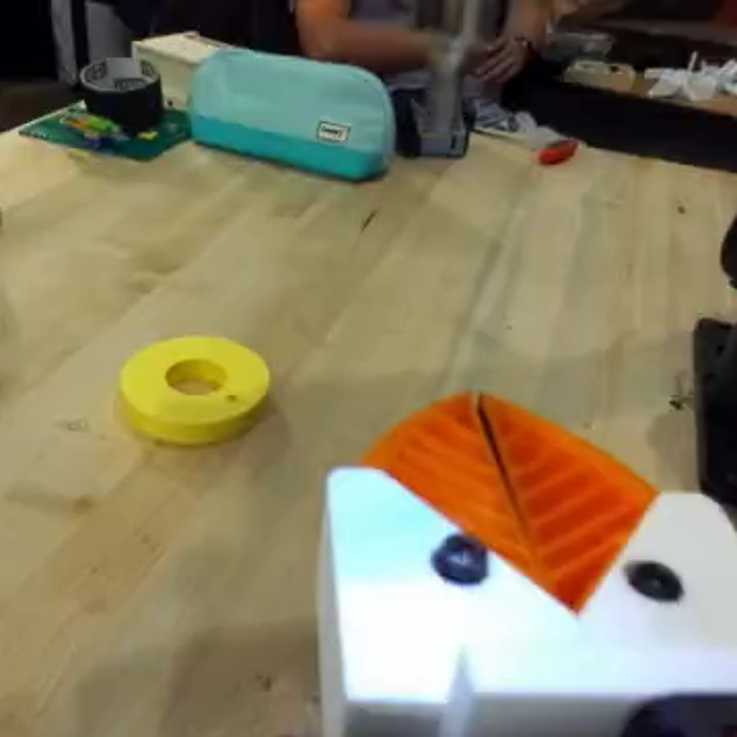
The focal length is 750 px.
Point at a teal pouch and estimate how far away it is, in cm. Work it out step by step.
Position in the image: (295, 112)
Endpoints: (281, 162), (304, 59)
Apparent size = √((304 - 281)² + (162 - 59)²) = 106 px
True size ≈ 10.3 cm
Distance from the camera = focal length × true size / apparent size = 750 × 10.3 / 106 = 72.9 cm
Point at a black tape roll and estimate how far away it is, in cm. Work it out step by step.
Position in the image: (118, 81)
Endpoints: (85, 95), (161, 95)
Apparent size = 161 - 85 = 76 px
True size ≈ 8.0 cm
Distance from the camera = focal length × true size / apparent size = 750 × 8.0 / 76 = 78.9 cm
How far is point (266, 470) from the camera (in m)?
0.413
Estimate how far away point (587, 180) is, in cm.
80.6
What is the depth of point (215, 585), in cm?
34.8
